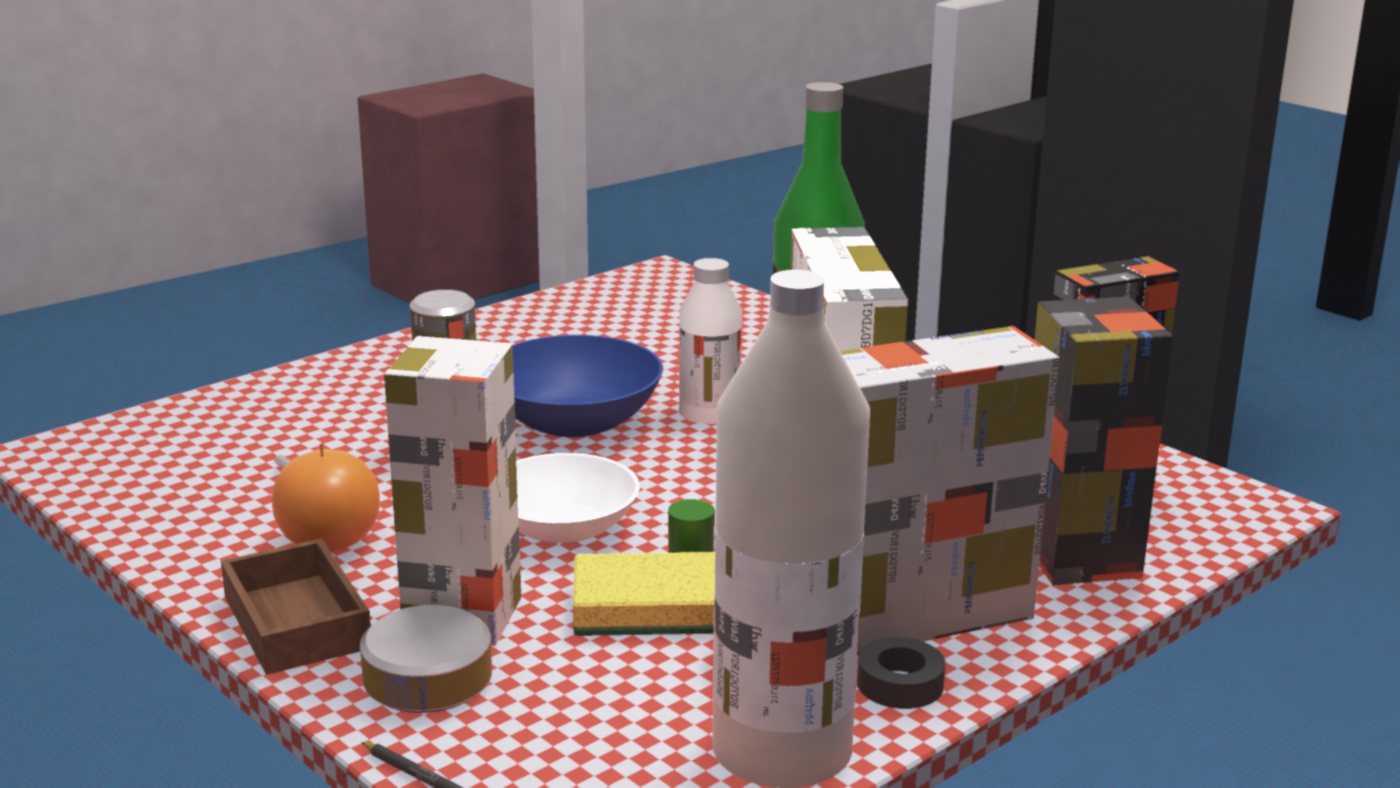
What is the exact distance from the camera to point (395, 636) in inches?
45.26

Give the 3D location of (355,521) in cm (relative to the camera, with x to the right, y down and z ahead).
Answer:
(-25.5, 9.4, 129.7)

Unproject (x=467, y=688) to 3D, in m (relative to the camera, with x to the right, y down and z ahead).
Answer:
(-0.150, 0.190, 1.133)

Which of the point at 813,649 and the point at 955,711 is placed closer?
the point at 813,649

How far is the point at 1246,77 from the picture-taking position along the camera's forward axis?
8.609ft

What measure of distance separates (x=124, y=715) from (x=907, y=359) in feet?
5.581

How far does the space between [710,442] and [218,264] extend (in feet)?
9.657

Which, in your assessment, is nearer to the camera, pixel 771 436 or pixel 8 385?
pixel 771 436

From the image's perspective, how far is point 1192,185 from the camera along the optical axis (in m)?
2.744

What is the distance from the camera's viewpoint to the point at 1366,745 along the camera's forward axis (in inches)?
96.12

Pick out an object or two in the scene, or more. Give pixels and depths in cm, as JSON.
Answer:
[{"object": "can", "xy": [426, 658], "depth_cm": 112.5}, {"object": "sponge", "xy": [643, 594], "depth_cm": 121.9}]

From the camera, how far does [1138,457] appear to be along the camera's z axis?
1255mm

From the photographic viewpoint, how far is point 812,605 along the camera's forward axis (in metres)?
1.012

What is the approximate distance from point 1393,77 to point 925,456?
2980 mm

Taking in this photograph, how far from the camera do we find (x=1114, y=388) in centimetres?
122.9

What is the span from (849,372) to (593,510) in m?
0.435

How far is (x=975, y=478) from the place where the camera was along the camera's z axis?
46.30 inches

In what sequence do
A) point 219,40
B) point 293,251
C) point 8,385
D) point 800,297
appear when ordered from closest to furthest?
point 800,297 → point 8,385 → point 219,40 → point 293,251
